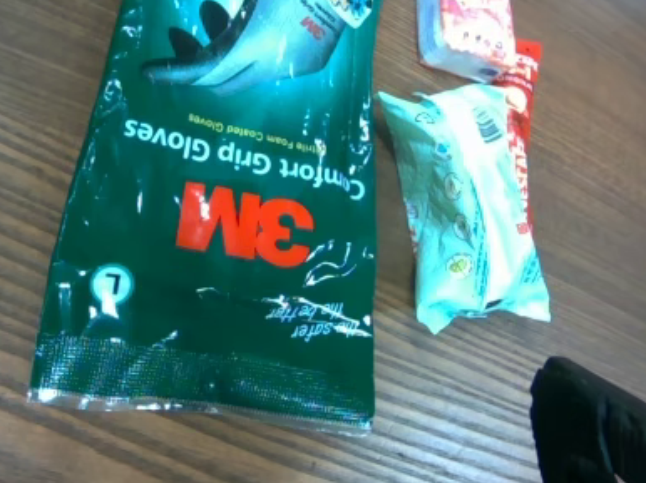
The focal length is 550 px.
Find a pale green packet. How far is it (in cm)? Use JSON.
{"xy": [477, 263], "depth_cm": 24.4}
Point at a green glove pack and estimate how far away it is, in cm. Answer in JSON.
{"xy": [206, 315], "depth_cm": 21.6}
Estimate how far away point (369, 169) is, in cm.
25.9
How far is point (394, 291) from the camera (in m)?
0.269
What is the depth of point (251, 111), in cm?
24.4
